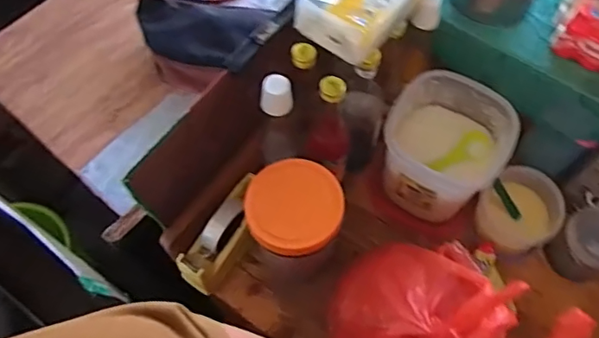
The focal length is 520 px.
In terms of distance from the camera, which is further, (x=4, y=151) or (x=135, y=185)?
(x=4, y=151)

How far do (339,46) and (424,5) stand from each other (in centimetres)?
15.3

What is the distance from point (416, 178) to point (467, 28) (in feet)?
0.77

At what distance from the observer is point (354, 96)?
718 mm

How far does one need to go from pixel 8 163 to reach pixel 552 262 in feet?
4.61

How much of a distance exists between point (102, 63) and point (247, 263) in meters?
0.55

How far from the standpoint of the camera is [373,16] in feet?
1.94

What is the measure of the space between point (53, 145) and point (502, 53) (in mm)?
820

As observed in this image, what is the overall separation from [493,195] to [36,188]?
134.0 cm

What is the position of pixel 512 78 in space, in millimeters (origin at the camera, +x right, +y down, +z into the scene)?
(305, -130, 727)

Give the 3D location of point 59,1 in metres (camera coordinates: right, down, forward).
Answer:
(-0.526, -0.369, 1.161)

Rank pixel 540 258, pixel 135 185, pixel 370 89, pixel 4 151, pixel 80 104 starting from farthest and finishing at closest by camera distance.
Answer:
pixel 4 151 → pixel 80 104 → pixel 540 258 → pixel 370 89 → pixel 135 185

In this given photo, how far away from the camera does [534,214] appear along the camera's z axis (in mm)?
773

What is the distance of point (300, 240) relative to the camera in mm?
650

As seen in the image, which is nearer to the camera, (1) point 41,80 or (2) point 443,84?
(2) point 443,84

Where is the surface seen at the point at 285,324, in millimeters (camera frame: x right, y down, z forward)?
(-20, 229, 778)

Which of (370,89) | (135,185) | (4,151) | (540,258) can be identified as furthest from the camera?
(4,151)

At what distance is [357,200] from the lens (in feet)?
2.87

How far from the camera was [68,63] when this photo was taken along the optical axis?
43.01 inches

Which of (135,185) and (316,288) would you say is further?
(316,288)

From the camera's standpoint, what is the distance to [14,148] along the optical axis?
148.0cm

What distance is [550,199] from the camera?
2.497 feet

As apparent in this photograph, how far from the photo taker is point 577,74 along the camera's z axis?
697mm
